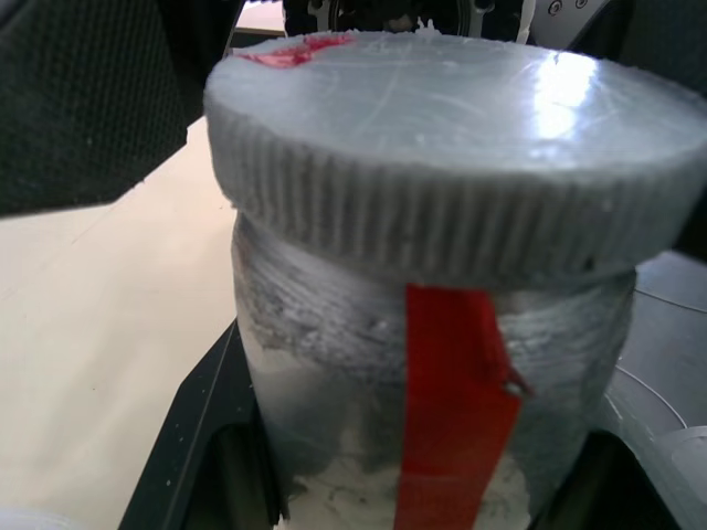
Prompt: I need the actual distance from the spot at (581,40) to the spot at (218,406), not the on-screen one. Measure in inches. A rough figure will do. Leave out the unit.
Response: 3

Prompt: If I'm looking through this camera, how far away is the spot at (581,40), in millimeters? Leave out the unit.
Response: 76

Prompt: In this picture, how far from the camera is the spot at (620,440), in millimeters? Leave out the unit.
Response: 59

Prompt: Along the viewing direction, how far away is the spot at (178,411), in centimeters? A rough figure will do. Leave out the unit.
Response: 6

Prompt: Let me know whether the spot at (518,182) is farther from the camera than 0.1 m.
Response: no

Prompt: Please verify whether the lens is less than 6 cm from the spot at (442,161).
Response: yes

